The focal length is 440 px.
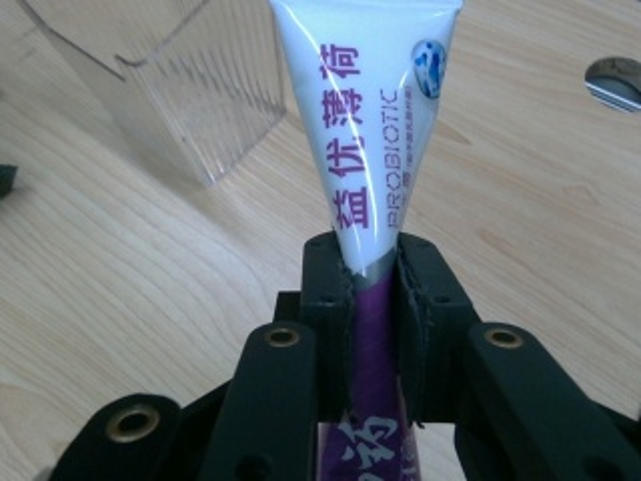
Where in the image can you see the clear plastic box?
(195, 91)

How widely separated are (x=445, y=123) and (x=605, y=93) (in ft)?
0.394

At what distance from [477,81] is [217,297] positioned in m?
0.228

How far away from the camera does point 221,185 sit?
279mm

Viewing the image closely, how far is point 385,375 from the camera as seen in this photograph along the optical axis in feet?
0.284

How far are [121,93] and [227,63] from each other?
58 millimetres

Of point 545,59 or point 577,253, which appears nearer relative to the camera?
point 577,253

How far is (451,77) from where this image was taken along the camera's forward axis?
305mm

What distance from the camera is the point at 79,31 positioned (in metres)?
0.256

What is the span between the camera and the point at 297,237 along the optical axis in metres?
0.260

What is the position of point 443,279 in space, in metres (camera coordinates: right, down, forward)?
(0.023, 0.007, 0.082)

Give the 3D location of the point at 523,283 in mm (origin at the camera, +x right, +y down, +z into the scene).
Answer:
(114, 24, 241)

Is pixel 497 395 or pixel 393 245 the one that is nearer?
pixel 497 395

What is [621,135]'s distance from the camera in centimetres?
27.7

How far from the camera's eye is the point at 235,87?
24.3cm

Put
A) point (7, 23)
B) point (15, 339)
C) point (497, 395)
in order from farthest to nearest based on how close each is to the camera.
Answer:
point (7, 23) > point (15, 339) > point (497, 395)

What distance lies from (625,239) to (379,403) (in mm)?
234

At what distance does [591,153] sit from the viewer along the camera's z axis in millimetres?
273
